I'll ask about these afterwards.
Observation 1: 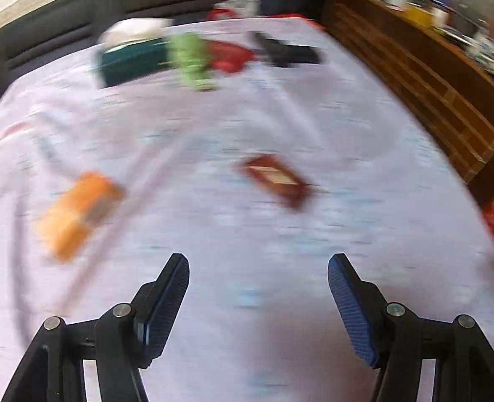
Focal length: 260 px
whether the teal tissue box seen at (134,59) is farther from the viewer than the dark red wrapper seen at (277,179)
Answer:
Yes
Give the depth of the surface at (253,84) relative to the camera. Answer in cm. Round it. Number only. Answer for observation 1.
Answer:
38
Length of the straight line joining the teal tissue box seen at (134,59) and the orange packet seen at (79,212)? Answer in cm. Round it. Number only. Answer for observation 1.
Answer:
30
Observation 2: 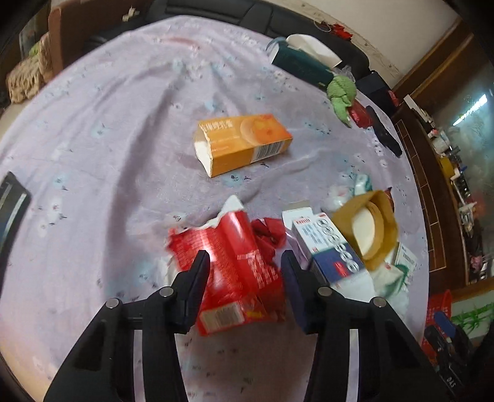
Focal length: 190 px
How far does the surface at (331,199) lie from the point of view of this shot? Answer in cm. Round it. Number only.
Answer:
19
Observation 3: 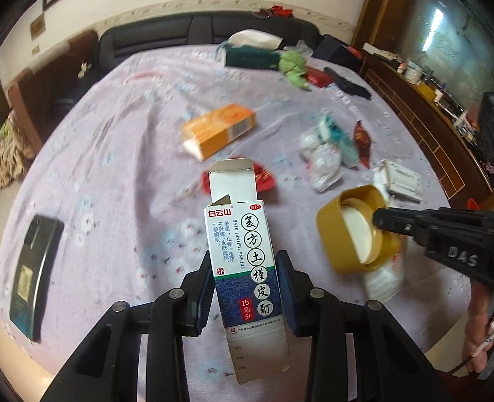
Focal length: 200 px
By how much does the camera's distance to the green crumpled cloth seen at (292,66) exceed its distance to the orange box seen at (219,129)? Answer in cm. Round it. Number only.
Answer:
15
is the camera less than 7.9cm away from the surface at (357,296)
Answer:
No
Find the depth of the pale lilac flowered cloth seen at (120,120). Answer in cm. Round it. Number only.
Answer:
27
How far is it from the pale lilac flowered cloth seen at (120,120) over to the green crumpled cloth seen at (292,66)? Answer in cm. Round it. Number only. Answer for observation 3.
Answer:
40
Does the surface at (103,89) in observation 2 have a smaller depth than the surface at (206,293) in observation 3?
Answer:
No
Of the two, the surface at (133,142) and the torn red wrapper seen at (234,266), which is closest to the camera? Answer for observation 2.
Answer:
torn red wrapper seen at (234,266)
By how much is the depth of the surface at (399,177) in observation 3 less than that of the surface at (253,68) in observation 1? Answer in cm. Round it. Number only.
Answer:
18
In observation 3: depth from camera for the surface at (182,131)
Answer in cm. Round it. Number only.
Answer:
24
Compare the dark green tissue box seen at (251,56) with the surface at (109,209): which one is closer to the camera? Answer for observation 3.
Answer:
surface at (109,209)
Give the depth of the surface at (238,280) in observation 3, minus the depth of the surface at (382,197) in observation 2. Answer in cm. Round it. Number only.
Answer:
-5
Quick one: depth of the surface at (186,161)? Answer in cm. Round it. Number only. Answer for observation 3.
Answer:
23
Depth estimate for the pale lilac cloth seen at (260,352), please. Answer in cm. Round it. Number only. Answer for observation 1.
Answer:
19
